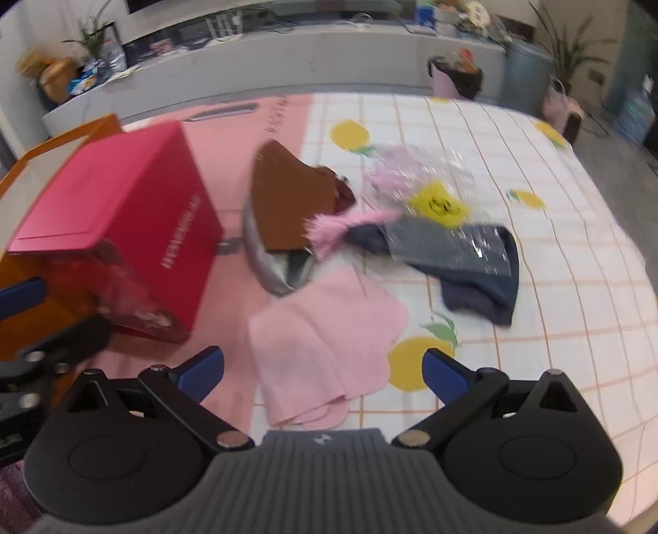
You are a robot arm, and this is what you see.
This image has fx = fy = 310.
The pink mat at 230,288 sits 23 centimeters from the camera.
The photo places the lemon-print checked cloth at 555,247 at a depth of 23 centimeters.
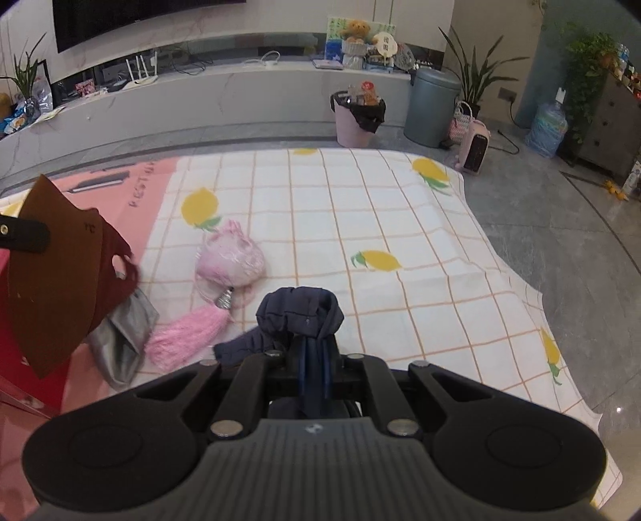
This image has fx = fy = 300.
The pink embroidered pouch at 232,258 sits 24 centimeters from the camera.
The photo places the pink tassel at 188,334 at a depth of 22 centimeters.
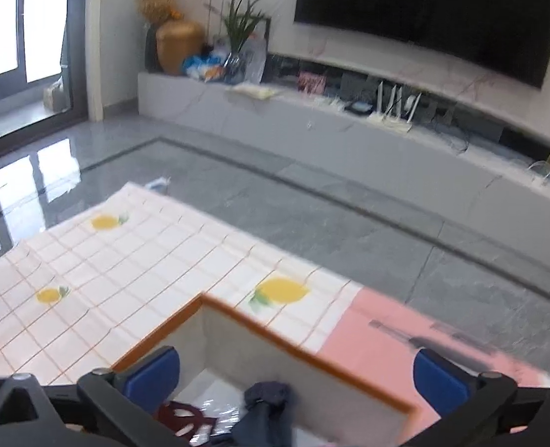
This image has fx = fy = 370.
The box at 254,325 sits 29 centimeters from the camera.
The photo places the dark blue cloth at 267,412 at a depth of 28 centimeters.
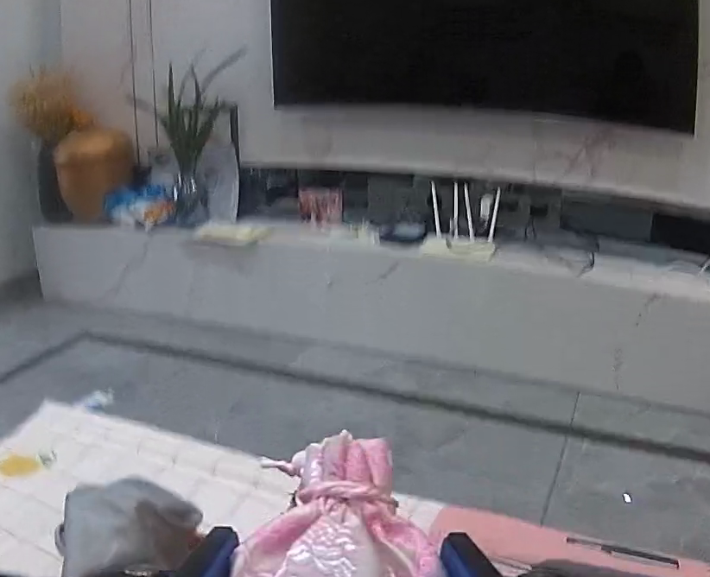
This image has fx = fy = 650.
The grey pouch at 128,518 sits 20 centimeters from the camera.
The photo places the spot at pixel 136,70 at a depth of 215 centimeters.
